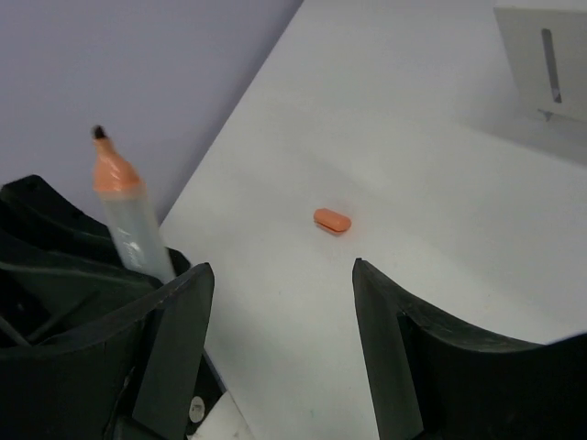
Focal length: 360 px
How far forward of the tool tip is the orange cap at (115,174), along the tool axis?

38 mm

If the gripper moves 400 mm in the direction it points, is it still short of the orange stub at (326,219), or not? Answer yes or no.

No

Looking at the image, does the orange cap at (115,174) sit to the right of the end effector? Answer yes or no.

No

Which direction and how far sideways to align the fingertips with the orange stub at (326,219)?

Right by 41 mm

